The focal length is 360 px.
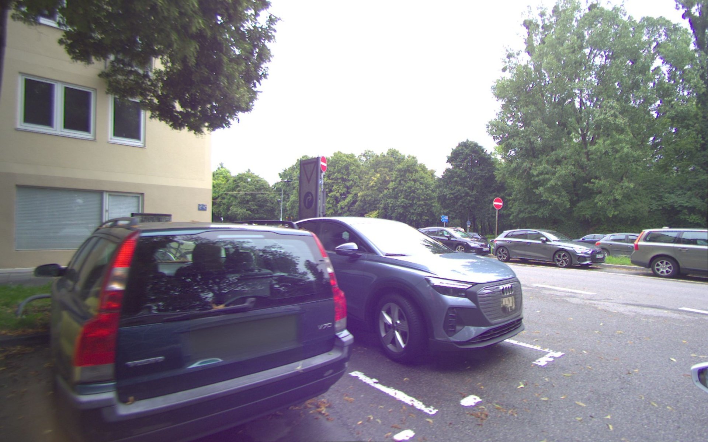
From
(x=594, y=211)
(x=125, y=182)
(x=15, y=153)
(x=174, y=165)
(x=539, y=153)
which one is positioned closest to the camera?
(x=15, y=153)

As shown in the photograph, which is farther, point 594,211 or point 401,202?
point 401,202

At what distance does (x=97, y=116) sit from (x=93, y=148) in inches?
36.4

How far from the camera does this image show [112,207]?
10.8 meters

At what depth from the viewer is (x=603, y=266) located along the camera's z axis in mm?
13967

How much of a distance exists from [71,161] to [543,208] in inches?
1878

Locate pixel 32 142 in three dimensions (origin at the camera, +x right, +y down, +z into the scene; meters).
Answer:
(-8.51, -2.04, 9.52)

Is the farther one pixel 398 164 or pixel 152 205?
pixel 398 164

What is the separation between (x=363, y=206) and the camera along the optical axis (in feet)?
234

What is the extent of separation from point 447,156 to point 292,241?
5741 centimetres

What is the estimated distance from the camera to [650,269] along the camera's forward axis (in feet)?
37.9

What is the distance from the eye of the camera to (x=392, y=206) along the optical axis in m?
64.8

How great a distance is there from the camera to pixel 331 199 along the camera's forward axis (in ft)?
262

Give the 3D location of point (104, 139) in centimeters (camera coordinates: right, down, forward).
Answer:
(-733, -237, 1054)

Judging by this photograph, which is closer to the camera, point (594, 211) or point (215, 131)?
point (215, 131)

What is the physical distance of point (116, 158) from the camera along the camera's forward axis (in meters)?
10.7

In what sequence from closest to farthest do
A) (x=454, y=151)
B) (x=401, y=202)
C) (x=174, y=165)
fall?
(x=174, y=165) < (x=454, y=151) < (x=401, y=202)

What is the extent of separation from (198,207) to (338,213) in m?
66.6

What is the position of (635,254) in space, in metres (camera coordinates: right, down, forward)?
(9.15, 0.96, 11.92)

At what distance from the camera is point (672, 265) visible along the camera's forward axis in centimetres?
1110

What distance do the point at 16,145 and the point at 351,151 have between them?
234 feet

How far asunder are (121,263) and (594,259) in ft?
50.8

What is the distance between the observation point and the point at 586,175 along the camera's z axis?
145 ft
